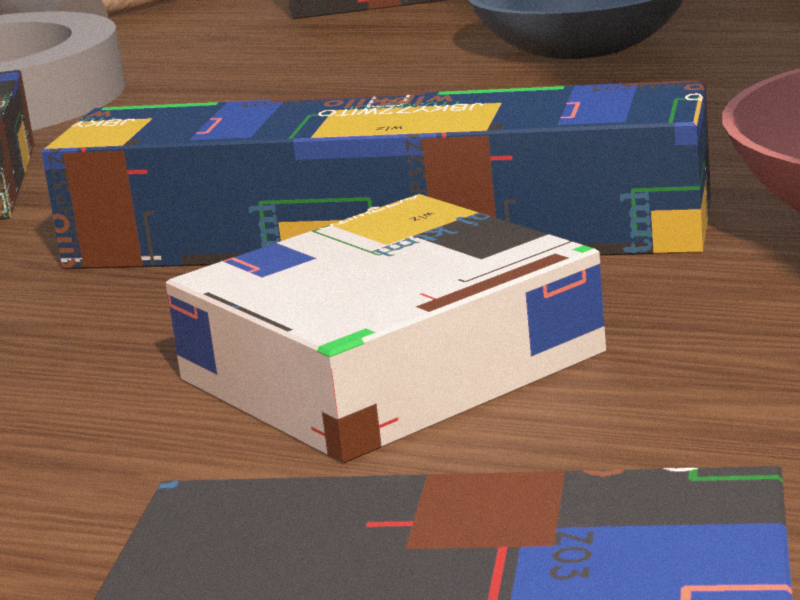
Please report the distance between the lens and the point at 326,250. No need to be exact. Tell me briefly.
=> About 47 centimeters.
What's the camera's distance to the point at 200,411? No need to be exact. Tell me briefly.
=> Around 45 centimeters.
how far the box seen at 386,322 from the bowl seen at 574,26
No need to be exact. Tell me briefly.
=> ~31 centimeters
